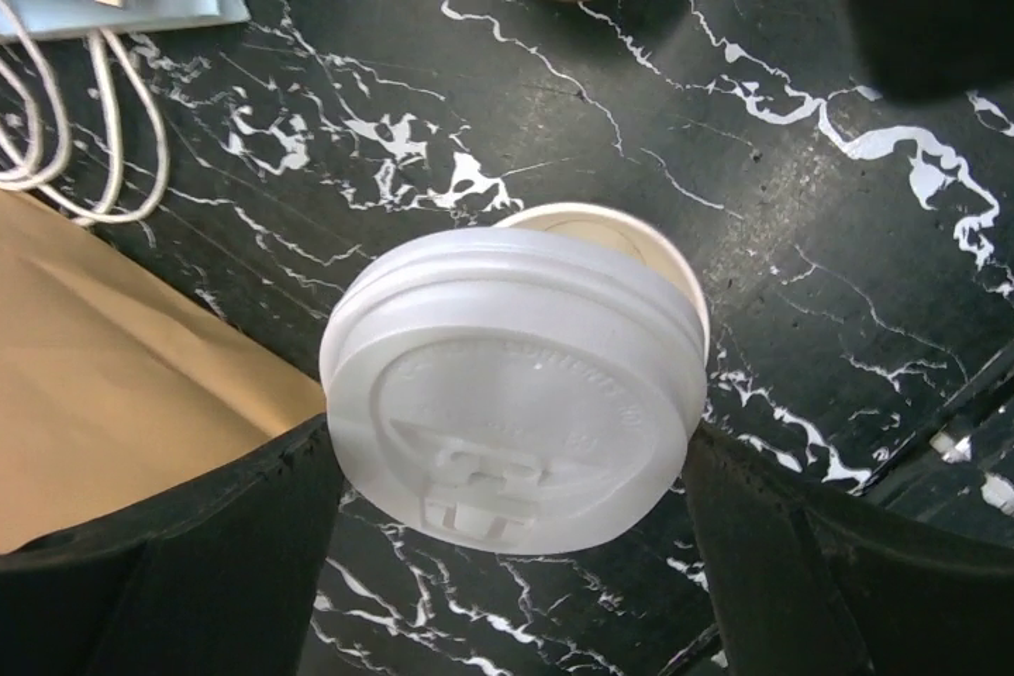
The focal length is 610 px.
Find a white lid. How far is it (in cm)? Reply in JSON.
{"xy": [510, 359], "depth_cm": 10.8}
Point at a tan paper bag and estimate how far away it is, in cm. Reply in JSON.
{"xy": [109, 393], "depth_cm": 22.6}
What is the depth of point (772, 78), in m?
0.249
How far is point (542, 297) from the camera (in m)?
0.104
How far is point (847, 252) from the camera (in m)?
0.265
